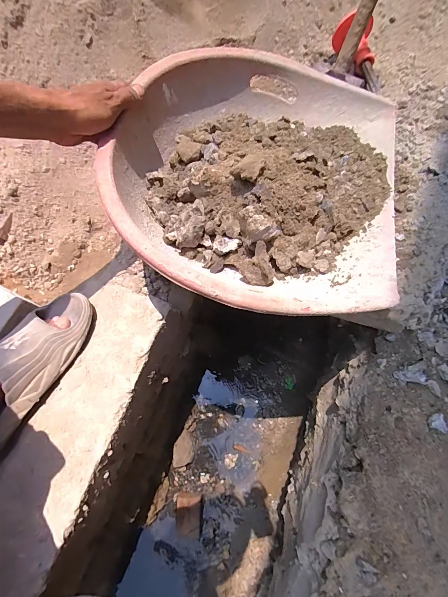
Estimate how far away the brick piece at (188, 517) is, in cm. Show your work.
Edge pixels: (191, 493), (188, 537)
Real size: about 11.2 cm
Size in the image = sqrt((191 - 188)^2 + (537 - 493)^2) = 44 px
Focal length: about 290 px
Distance from the camera = focal length * real size / size in the image = 290 * 11.2 / 44 = 73.8 cm
